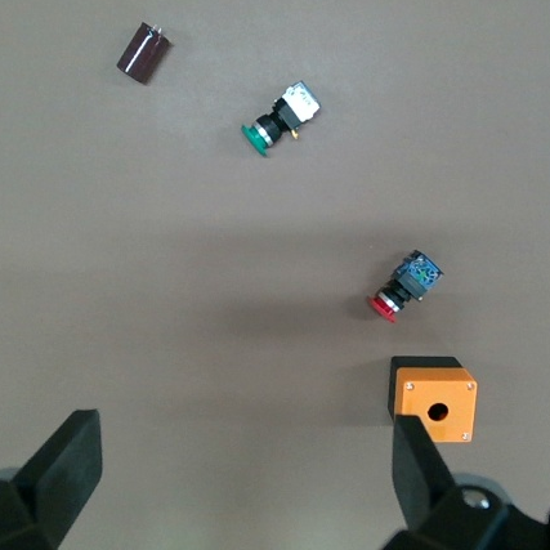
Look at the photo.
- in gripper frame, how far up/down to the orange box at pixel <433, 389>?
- Down: 0.134 m.
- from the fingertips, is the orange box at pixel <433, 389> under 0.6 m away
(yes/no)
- Yes.
